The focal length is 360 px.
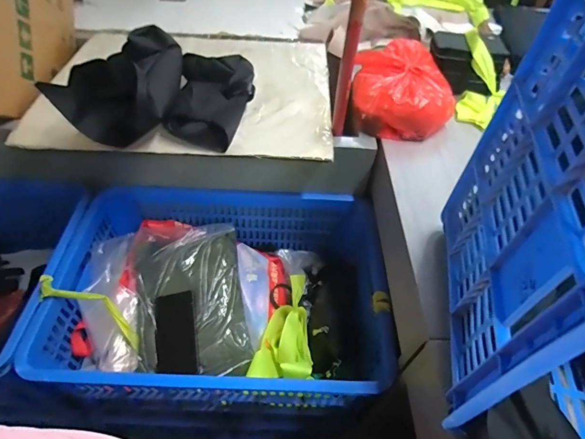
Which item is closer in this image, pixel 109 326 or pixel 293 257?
pixel 109 326

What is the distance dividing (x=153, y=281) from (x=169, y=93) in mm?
377

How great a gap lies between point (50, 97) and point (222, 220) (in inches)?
16.15

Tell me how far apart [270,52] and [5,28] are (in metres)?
0.537

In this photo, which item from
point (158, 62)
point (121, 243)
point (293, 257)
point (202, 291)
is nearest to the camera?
point (158, 62)

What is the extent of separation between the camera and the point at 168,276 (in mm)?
759

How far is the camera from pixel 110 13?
40.84 inches

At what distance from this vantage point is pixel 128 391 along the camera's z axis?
64.5 cm

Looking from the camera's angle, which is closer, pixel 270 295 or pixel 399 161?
pixel 399 161

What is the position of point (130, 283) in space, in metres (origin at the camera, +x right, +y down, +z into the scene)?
(-0.350, 0.138, 0.782)

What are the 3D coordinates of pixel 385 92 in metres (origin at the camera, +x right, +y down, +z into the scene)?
(0.182, -0.246, 0.702)

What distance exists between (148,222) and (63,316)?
26.5cm

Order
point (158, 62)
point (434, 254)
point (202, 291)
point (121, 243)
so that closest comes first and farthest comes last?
point (434, 254) → point (158, 62) → point (202, 291) → point (121, 243)

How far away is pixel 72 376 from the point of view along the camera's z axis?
55.7cm

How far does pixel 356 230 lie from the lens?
0.834 meters

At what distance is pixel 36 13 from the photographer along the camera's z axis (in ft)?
2.437

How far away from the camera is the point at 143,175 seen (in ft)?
2.780

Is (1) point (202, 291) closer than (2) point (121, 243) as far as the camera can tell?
Yes

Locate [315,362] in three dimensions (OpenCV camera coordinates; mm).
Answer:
(48, 297, 750)

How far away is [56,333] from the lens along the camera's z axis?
25.71 inches

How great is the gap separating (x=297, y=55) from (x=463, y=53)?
381mm

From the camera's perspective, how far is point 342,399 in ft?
2.117

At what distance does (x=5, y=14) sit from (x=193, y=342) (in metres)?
0.708
